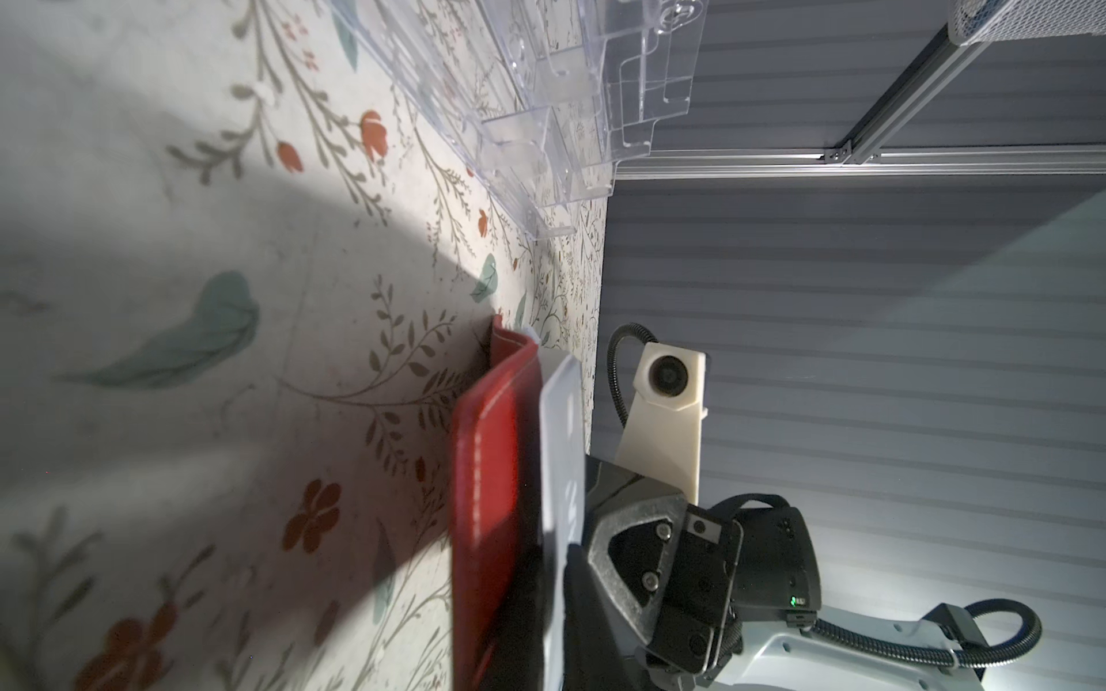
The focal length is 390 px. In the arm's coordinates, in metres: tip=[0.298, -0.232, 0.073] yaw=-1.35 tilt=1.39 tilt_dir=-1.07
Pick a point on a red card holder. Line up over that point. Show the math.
Red card holder: pixel (478, 509)
Where the gripper would land: (351, 536)
Gap right in the picture ≈ -0.023 m (measured in the arm's xy plane; from this camera angle, the point appears right of the landing spot)
Gap up in the picture ≈ 0.028 m
Picture right, in the arm's axes = (cos(yaw), sin(yaw)) = (cos(-1.35), sin(-1.35)) = (0.219, -0.976)
Picture up, in the arm's axes = (-sin(yaw), cos(yaw)) = (0.976, 0.219)
Move = gap right · picture right + gap up · picture up = -0.023 · (0.219, -0.976) + 0.028 · (0.976, 0.219) = (0.022, 0.029) m
Goal = tip + move = (0.298, -0.232) + (0.022, 0.029) = (0.320, -0.203) m
Distance to move = √(0.022² + 0.029²) = 0.036 m
Lined up to begin with (within 0.02 m)? 0.036 ≥ 0.02, so no
